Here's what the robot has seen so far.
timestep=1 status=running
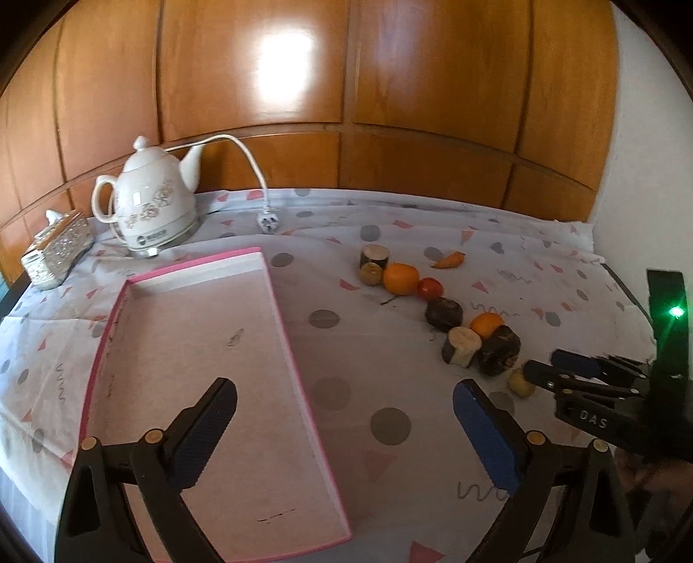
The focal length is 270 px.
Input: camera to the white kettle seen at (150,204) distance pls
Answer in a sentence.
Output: It's about 304 millimetres away.
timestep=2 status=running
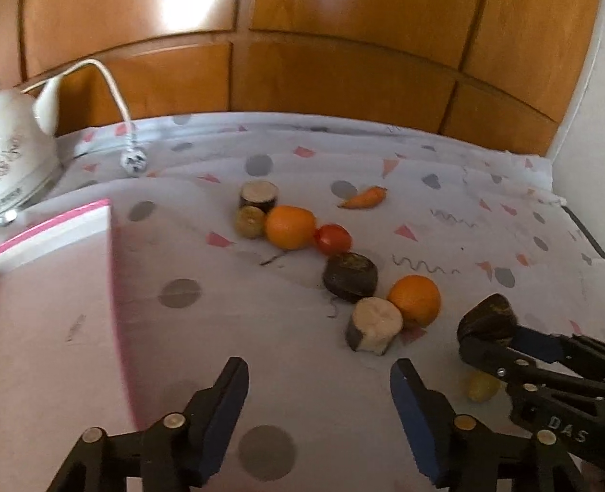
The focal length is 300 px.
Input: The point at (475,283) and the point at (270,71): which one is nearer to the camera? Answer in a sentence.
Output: The point at (475,283) is closer to the camera.
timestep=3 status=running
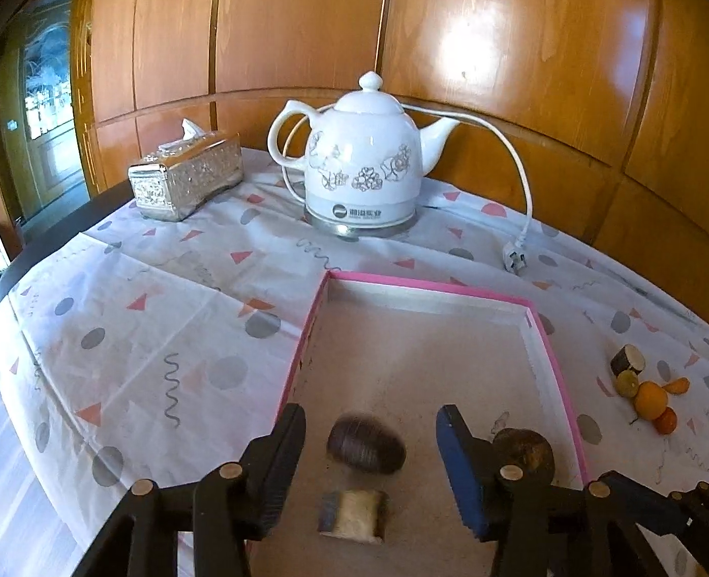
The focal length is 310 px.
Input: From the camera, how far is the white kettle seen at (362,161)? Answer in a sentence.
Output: That's 320 millimetres.
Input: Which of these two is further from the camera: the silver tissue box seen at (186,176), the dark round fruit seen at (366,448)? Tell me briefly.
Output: The silver tissue box.
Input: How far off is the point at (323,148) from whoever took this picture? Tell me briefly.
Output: Maybe 330 millimetres.
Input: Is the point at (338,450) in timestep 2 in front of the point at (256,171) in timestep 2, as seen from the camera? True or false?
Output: True
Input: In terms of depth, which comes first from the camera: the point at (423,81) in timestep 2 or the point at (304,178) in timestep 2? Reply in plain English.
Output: The point at (304,178) in timestep 2, by the look of it.
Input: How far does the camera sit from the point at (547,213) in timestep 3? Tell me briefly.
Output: Around 412 millimetres.
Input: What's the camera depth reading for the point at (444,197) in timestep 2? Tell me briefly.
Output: Roughly 364 millimetres from the viewpoint.
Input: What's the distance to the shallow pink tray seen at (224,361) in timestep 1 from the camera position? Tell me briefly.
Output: Estimated at 209 millimetres.
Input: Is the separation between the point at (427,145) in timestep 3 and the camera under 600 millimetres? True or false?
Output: True
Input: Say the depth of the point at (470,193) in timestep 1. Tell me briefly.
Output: Depth: 512 millimetres.
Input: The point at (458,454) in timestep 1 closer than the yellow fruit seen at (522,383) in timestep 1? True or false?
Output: True
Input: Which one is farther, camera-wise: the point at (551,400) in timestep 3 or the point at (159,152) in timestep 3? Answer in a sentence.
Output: The point at (159,152) in timestep 3 is more distant.
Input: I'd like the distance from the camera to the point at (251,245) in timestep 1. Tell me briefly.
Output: Around 341 millimetres.
